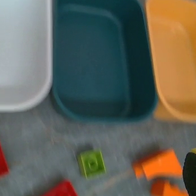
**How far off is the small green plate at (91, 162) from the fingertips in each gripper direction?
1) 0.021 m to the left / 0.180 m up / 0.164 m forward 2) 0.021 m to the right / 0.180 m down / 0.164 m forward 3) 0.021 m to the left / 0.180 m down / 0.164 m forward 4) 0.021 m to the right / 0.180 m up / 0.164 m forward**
2

